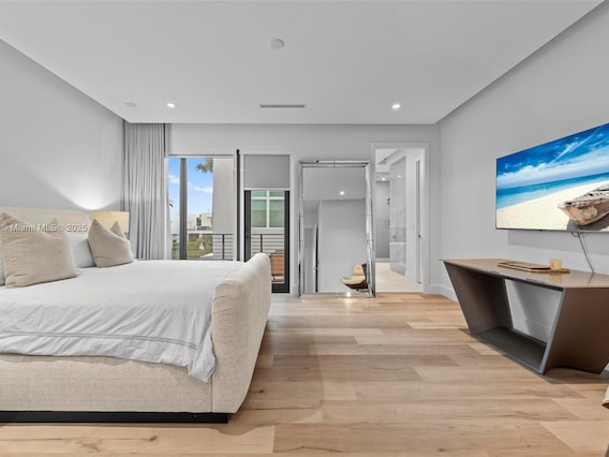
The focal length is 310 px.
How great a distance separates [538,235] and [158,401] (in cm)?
322

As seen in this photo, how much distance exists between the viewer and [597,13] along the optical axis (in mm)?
2272

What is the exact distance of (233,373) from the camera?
1.53 meters

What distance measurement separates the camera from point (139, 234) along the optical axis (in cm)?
454

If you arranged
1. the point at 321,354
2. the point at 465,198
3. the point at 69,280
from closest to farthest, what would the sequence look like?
the point at 69,280 → the point at 321,354 → the point at 465,198

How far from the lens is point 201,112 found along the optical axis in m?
3.91

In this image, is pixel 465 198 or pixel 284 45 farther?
pixel 465 198

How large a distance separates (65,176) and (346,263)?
12.4ft

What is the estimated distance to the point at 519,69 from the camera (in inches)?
120

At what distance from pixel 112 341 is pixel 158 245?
10.9ft

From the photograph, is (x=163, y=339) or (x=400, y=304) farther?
(x=400, y=304)

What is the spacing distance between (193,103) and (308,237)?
94.6 inches

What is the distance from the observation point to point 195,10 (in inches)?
82.1

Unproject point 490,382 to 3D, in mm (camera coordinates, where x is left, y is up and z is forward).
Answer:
(-1219, -1012, 2060)

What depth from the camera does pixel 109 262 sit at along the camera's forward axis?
8.80 ft

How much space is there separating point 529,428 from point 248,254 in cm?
372

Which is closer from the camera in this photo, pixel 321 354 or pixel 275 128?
pixel 321 354

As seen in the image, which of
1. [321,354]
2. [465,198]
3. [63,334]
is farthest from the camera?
[465,198]

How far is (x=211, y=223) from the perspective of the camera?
5298 mm

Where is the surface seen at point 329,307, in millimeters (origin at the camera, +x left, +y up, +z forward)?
(-318, -1016, 3951)

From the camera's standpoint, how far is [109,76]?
2972 mm

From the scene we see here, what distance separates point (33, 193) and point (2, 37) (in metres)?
1.33

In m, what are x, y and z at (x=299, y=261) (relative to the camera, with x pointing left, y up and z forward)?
(0.08, -0.50, 4.64)
